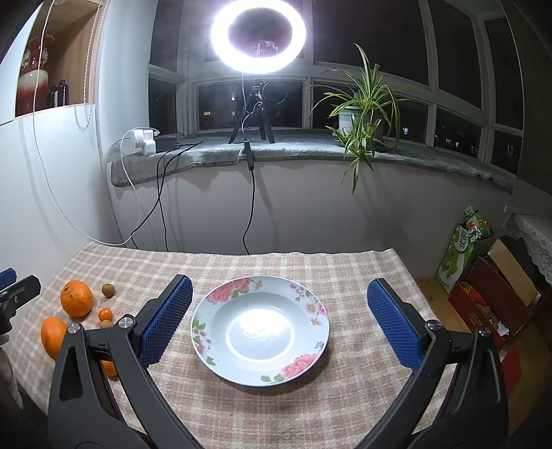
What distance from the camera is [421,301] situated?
0.934ft

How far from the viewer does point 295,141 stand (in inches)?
22.75

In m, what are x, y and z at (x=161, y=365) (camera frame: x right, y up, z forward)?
(-0.151, -0.191, 0.195)

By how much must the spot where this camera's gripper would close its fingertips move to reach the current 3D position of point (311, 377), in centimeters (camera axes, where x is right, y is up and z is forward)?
(3.8, -15.2, 6.9)

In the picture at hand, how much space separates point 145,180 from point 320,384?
0.604 metres

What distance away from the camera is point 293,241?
1.942 ft

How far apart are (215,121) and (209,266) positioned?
105.8 cm

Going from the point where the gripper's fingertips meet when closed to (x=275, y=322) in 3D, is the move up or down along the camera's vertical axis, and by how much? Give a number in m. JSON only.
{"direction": "down", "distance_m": 0.111}

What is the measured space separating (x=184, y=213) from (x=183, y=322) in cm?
35.5

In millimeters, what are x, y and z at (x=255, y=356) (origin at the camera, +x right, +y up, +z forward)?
(-28, -172, 223)

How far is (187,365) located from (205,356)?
0.141 feet

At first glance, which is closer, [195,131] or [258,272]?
[258,272]

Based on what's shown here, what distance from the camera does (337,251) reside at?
606 millimetres

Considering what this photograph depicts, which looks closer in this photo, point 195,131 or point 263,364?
point 263,364

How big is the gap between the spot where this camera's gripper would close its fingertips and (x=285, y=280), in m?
0.196

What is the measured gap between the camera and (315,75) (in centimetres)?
98.6

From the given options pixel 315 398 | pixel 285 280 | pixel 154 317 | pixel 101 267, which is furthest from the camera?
pixel 101 267

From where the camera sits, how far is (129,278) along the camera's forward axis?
33.4cm

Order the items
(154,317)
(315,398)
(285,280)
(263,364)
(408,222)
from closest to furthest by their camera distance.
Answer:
(154,317) → (315,398) → (263,364) → (285,280) → (408,222)

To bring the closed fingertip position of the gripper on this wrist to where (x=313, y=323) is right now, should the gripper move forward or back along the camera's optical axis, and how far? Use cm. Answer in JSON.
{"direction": "forward", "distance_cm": 12.4}

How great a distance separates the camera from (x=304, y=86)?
3.439ft

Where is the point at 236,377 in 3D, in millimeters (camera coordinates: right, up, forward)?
(-45, -170, 177)

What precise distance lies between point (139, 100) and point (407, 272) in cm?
100.9

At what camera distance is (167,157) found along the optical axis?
1.566ft

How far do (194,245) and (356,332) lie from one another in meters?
0.506

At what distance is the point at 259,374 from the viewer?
7.35 inches
